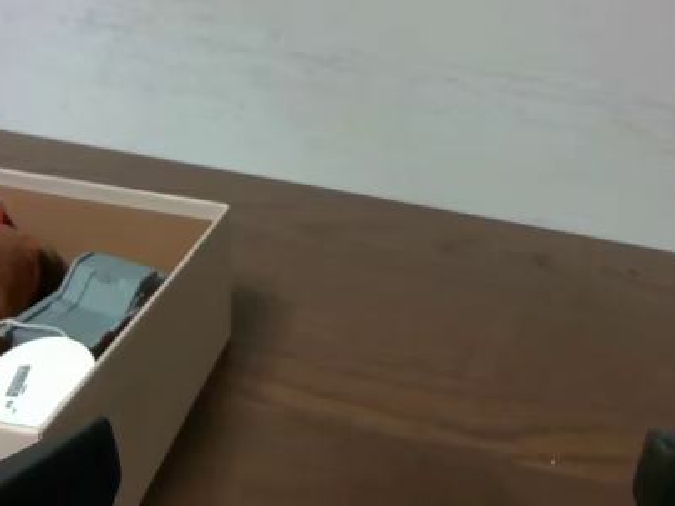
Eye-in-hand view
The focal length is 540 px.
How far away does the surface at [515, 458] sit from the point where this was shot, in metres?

0.310 metres

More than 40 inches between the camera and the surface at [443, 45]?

no

